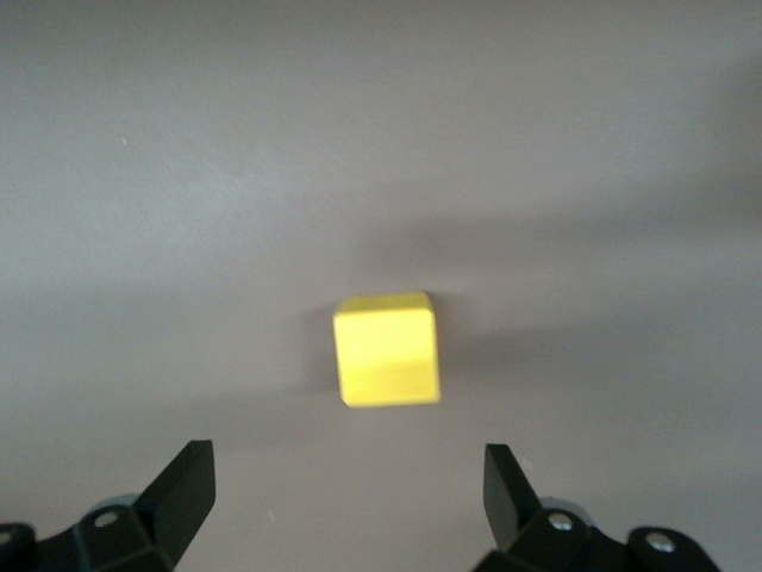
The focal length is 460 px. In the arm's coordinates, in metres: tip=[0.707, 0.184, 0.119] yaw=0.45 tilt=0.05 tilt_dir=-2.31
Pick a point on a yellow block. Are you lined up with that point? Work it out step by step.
Yellow block: at (385, 334)
Spot straight below the gripper: (367, 388)
Gap right in the picture: about 0.009 m
Gap up in the picture: about 0.028 m
Picture right, in the arm's axes = (cos(yaw), sin(yaw)) = (cos(0.45), sin(0.45)) = (0.900, 0.435)
Picture up, in the arm's axes = (-sin(yaw), cos(yaw)) = (-0.435, 0.900)
Move = gap right * picture right + gap up * picture up = 0.009 * (0.900, 0.435) + 0.028 * (-0.435, 0.900) = (-0.004, 0.029) m
Goal = tip + move = (0.707, 0.184) + (-0.004, 0.029) = (0.703, 0.213) m
Length of the move = sqrt((-0.004)^2 + 0.029^2) = 0.029 m
Lined up (within 0.02 m)? 0.029 >= 0.02, so no
